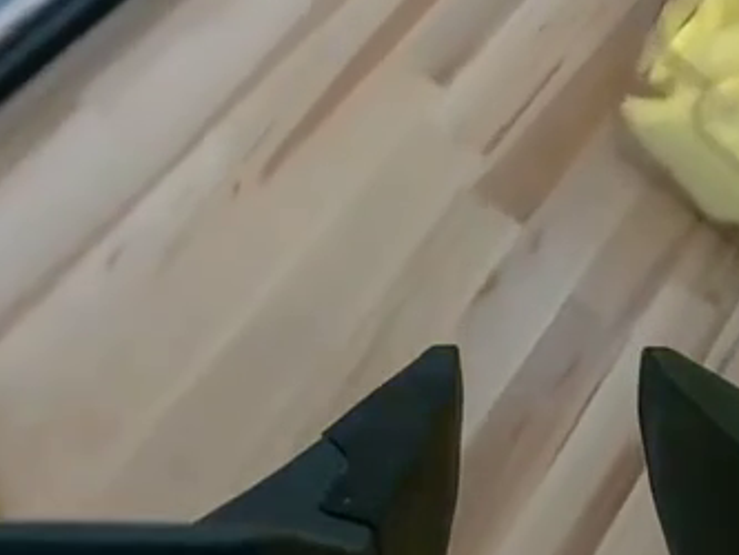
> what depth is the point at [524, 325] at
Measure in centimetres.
The depth is 40.6 cm.
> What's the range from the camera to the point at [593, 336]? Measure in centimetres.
Its depth is about 40.4 cm.
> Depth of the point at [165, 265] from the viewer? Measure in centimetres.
41.4 cm.
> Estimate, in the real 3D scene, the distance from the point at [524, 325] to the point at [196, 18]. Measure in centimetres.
I'd say 27.4 cm.
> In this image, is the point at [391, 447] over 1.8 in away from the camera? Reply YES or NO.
YES
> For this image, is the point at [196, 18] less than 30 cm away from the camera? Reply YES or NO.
NO
